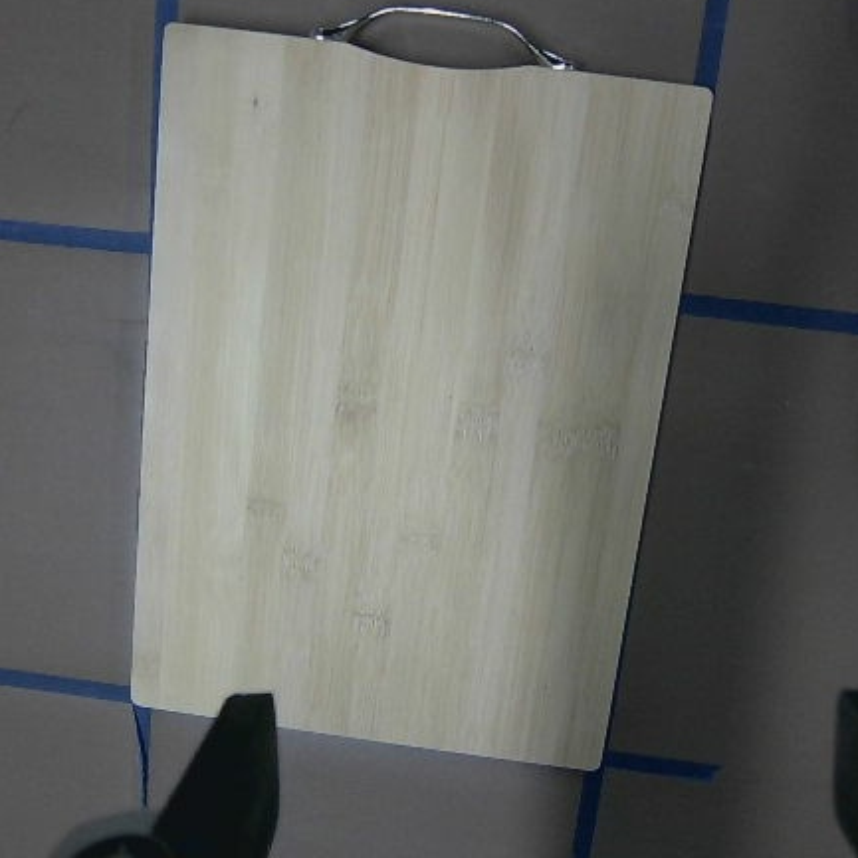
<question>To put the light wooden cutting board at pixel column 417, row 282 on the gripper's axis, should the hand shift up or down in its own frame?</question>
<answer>Up.</answer>
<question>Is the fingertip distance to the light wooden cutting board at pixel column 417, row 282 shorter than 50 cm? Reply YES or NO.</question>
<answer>YES.</answer>
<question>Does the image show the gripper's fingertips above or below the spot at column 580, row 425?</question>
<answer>Below.</answer>
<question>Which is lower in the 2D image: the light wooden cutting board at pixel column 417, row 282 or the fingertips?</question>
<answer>The fingertips.</answer>
